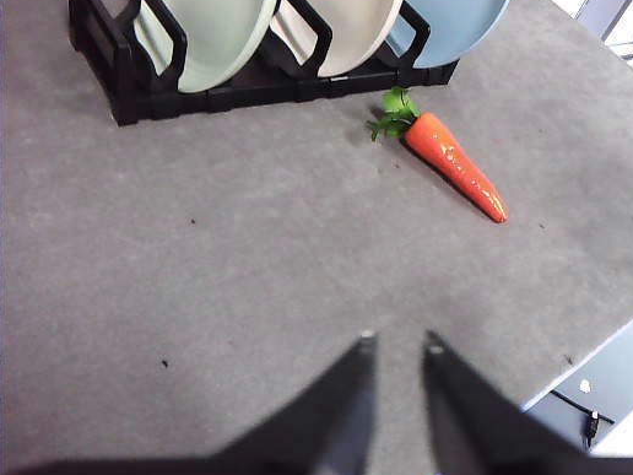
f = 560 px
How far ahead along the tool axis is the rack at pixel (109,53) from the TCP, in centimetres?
36.2 centimetres along the approach axis.
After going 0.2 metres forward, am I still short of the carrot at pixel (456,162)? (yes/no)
yes
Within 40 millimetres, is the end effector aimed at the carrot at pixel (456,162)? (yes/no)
no
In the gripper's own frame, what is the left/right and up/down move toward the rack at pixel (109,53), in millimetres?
Shift 235 millimetres to the left and 53 millimetres up.
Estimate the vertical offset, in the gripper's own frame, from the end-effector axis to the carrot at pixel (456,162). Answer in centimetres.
Move 5.3 centimetres down.
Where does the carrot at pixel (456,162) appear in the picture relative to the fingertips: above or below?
The carrot at pixel (456,162) appears above the fingertips in the picture.
